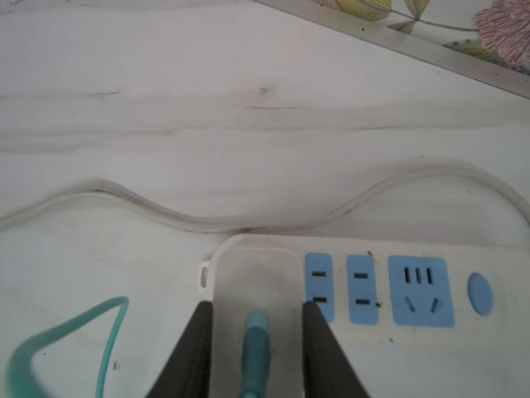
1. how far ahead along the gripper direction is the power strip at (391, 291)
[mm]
Approximately 31 mm
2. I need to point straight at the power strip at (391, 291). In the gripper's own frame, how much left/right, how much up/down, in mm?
Right 65 mm and down 22 mm
